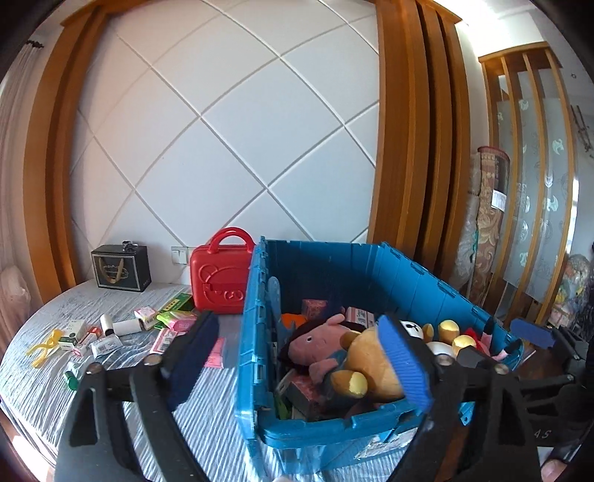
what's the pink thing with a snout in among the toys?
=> a pink pig plush
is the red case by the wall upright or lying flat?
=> It's standing upright.
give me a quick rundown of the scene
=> A table with a shiny, pale striped cover holds a big blue crate full of soft toys, with a red case, a black box and assorted small items beside it. Behind it is a white wall with a diamond pattern, framed by curved wooden trim. Black gripper parts show at the bottom of the view.
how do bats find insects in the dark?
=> Many bats use echolocation, making high-pitched calls and listening for the echoes.
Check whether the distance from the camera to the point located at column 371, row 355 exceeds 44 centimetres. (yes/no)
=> no
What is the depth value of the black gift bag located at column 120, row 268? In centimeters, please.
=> 75.3 centimetres
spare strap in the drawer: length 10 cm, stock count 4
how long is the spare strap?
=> 10 cm
